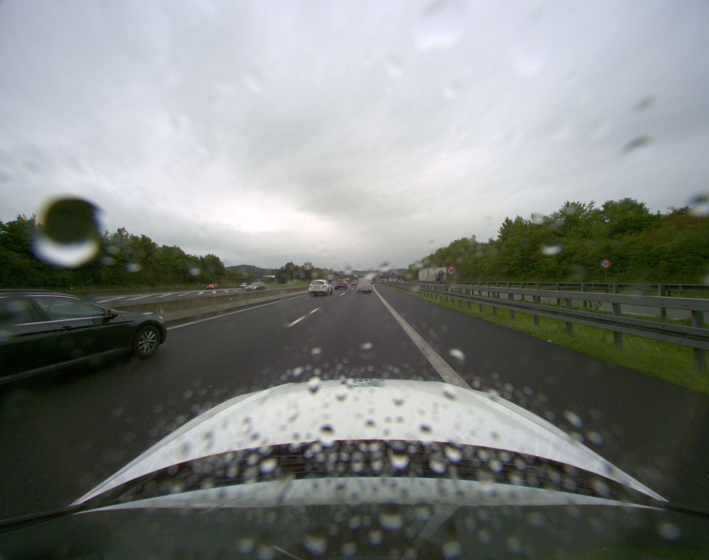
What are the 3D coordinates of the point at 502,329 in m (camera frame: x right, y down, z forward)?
(4.27, 1.49, 7.89)

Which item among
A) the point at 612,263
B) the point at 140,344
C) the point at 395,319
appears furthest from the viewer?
the point at 612,263

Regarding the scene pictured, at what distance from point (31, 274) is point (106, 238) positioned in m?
17.0

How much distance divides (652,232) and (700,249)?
20.3ft

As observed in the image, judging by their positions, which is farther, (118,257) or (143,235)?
(143,235)

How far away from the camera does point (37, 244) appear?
35.0 m

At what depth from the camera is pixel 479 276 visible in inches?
2095

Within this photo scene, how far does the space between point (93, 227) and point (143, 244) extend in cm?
1387

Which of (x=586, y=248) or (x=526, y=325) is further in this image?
(x=586, y=248)

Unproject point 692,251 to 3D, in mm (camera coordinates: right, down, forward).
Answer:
(22608, -1791, 18033)

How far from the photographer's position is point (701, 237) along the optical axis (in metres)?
17.5

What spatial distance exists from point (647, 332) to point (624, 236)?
28332 mm

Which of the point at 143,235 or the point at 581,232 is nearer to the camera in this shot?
the point at 581,232

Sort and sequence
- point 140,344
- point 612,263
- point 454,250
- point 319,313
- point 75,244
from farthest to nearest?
point 454,250
point 75,244
point 612,263
point 319,313
point 140,344

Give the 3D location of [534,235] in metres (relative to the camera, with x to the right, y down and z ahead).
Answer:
(23.88, -5.84, 36.10)

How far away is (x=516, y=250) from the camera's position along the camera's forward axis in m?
41.0

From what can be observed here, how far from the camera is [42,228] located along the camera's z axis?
130 ft

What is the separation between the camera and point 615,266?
23.9 metres

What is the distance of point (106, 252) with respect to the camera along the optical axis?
4725 centimetres

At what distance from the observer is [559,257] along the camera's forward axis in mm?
30299

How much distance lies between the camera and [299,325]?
9.07m

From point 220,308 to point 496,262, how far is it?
4364cm

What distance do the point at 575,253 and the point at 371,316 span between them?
95.3 ft
